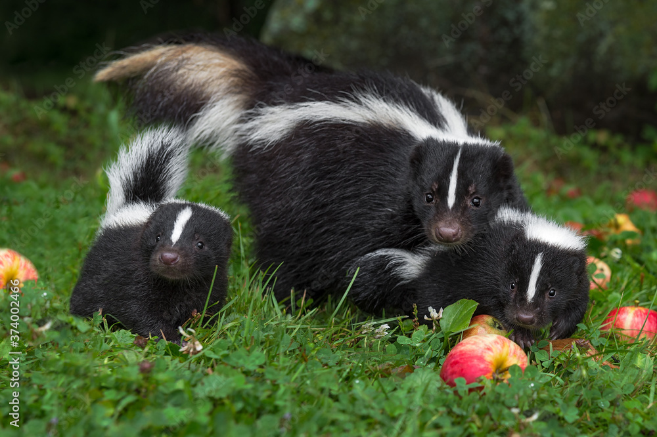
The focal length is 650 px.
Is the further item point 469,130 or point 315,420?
point 469,130

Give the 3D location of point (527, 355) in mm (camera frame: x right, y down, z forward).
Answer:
(1111, 766, 3643)

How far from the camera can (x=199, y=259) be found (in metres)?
3.60

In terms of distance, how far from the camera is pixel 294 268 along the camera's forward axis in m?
4.41

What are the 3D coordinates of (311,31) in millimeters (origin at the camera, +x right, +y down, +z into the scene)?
(-206, -2221, 7719)

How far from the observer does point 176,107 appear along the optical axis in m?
4.68

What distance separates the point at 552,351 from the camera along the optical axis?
11.4 ft

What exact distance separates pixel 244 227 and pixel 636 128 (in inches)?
206

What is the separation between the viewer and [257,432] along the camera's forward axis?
2.44m

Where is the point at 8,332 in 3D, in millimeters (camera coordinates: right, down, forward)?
(-1644, 585, 3346)

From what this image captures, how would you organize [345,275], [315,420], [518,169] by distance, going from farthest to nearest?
[518,169] > [345,275] > [315,420]

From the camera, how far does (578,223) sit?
5695mm

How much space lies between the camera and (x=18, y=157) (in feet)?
24.3

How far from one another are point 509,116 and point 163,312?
18.5 feet

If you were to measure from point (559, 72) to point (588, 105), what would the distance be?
527mm

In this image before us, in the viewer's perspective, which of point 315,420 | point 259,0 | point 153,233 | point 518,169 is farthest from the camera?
point 259,0

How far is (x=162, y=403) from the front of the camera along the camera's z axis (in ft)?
8.69

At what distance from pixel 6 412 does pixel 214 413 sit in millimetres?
845

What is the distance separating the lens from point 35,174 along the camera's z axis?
709 cm

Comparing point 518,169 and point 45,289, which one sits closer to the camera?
point 45,289

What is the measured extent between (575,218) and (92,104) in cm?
592

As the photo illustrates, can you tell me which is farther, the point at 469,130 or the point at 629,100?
the point at 629,100

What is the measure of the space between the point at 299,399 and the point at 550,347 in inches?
59.5
